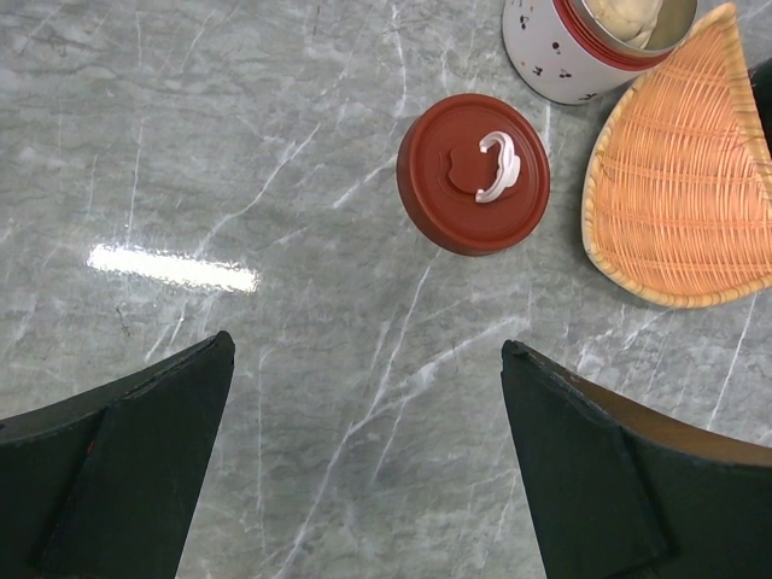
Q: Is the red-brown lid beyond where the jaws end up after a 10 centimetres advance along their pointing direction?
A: Yes.
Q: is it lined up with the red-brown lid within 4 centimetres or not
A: No.
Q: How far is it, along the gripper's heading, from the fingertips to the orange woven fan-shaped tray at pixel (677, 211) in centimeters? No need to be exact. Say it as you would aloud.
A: Twenty-three centimetres.
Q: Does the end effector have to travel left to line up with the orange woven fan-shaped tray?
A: No.
